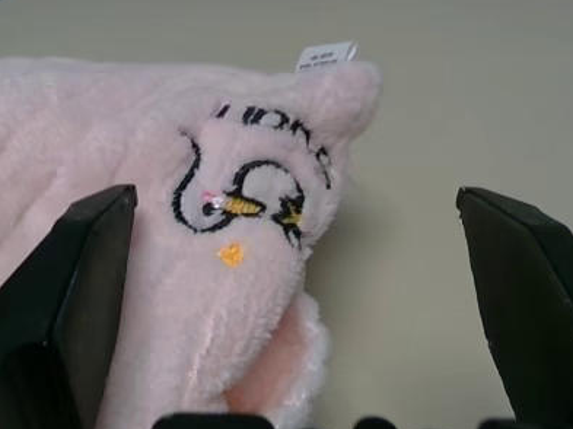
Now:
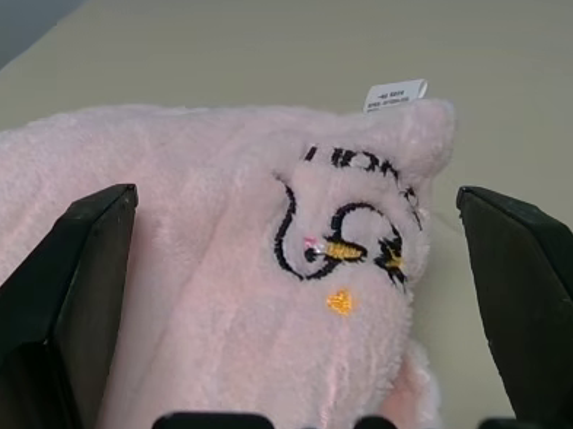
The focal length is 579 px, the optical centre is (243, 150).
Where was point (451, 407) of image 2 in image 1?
[347, 363]
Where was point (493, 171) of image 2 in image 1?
[425, 139]
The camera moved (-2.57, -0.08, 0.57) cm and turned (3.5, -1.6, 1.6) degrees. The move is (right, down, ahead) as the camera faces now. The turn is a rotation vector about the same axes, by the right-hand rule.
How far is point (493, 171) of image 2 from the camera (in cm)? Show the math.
Match in image 1: (425, 139)
Lens distortion: small
With the camera's turn undone = (425, 139) rotated by (-3.5, 1.6, -1.6) degrees = (443, 169)
Disparity in x = 443 - 493 = -50 px
Pixels from centre = 443 - 243 = 200 px
Depth = (focal length * move right - pixels from centre * move ahead) / disparity = (579 * (-2.57) - 200 * 0.57) / (-50) = (-1488.03 - 114) / (-50) = -1602.03 / (-50) = 32.0 cm
